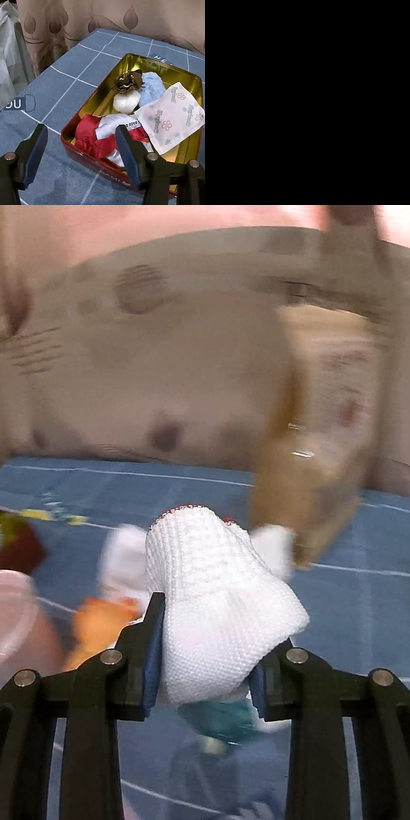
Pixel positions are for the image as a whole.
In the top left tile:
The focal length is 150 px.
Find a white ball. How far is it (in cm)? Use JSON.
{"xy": [126, 102], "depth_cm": 23.1}
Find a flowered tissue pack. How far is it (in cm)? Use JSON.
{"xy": [172, 116], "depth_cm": 18.1}
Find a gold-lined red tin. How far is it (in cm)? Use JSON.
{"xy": [194, 139], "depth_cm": 16.3}
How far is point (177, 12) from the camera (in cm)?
35.0
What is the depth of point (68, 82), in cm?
32.0
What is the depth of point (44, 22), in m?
0.575
